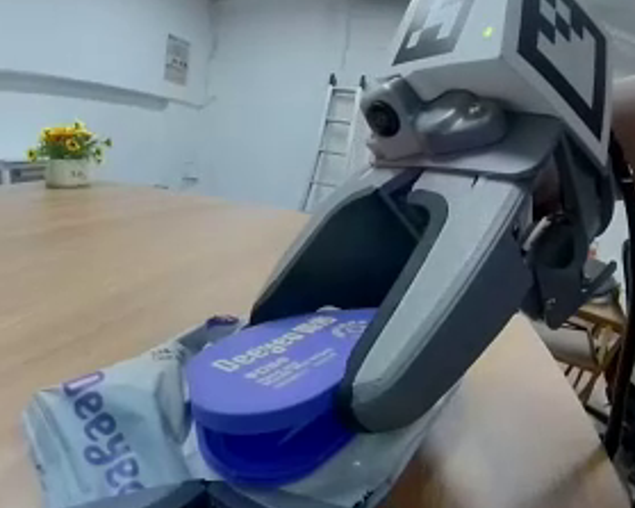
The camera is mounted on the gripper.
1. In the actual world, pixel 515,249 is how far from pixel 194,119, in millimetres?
That's roughly 4823 millimetres.
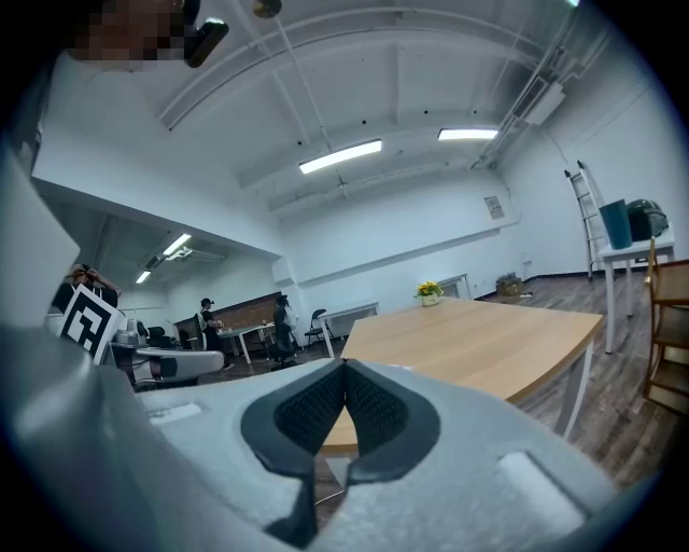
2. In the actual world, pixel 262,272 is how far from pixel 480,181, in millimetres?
That's roughly 5693 millimetres.
